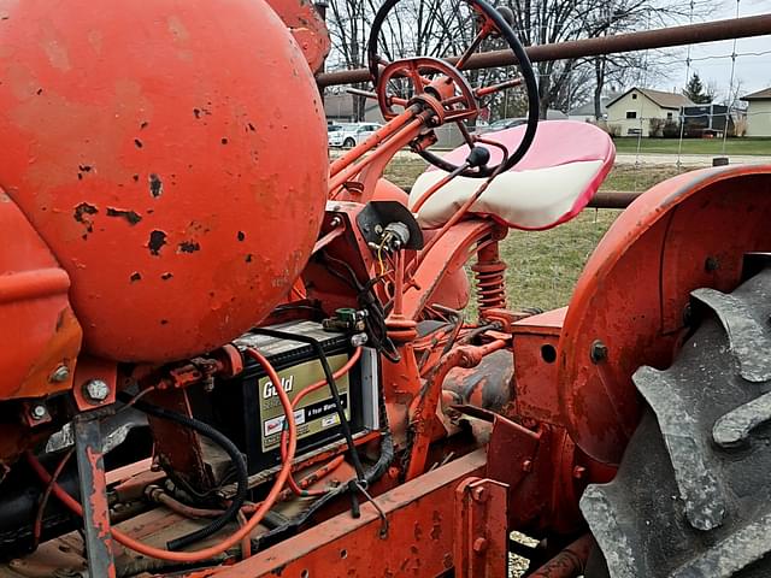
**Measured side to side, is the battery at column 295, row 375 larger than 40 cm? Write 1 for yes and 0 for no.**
0

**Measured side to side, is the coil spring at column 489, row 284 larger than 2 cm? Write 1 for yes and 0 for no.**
1

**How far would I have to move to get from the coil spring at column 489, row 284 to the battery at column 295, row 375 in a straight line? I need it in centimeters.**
82 cm

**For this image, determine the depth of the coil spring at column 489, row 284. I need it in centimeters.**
272 cm

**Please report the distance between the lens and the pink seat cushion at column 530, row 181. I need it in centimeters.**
251 cm

